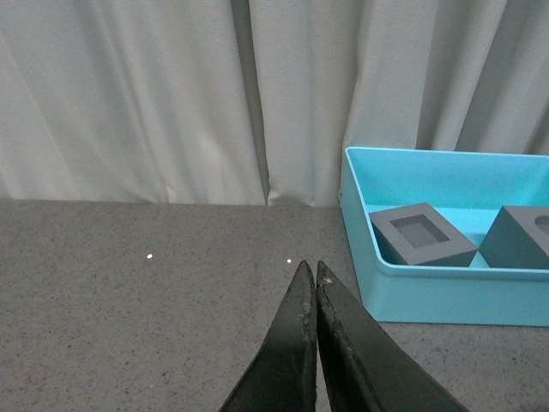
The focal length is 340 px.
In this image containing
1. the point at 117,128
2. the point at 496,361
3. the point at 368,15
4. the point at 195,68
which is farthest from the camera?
the point at 117,128

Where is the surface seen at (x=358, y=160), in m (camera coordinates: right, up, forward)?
(0.127, 0.075, 0.511)

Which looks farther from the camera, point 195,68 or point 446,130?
point 446,130

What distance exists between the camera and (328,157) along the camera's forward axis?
1.718ft

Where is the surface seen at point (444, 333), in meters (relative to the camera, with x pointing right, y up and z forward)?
(0.191, -0.137, 0.380)

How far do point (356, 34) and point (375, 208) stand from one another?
10.28 inches

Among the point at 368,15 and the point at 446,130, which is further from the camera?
the point at 446,130

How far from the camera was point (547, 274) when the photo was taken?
12.39 inches

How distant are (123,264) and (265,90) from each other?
29.1cm

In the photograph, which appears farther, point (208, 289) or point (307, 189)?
point (307, 189)

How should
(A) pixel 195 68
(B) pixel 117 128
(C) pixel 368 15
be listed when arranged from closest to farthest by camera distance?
1. (C) pixel 368 15
2. (A) pixel 195 68
3. (B) pixel 117 128

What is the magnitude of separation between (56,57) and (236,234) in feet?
1.06

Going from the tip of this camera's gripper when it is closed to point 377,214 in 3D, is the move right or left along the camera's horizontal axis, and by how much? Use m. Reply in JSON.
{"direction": "right", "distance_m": 0.114}

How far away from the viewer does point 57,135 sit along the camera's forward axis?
486 millimetres

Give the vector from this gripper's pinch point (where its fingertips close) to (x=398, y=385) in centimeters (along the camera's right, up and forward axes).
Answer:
(1.1, -1.2, -4.3)

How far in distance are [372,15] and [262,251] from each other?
12.62 inches

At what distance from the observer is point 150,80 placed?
45.1 cm

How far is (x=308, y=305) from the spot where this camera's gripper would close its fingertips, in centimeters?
2.3

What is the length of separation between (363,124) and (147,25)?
0.997 feet

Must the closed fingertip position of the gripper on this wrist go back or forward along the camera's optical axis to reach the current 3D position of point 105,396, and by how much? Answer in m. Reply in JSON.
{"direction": "forward", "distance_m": 0.211}

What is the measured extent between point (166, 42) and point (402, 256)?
1.241 feet

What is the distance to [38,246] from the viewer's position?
1.540 feet

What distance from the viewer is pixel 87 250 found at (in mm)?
468

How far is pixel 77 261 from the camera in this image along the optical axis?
450mm

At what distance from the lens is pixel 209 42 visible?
41.4 cm

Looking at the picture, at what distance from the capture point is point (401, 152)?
1.658 ft

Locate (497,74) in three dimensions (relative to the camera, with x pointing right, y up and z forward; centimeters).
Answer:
(30.8, 18.9, 46.7)
